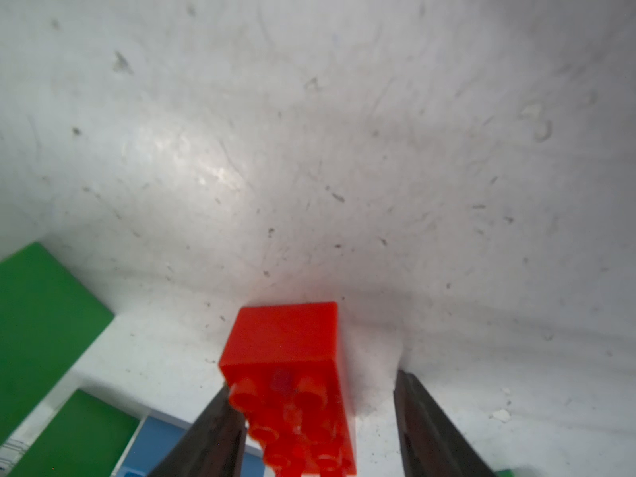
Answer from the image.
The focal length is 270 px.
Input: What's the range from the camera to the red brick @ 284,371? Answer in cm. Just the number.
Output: 6.9
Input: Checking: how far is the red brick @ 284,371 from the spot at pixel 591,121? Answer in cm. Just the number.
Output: 8.4
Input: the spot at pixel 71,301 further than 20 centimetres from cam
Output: no
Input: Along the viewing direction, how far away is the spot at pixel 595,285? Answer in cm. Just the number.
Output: 7.0
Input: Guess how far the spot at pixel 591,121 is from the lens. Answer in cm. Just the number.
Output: 5.2
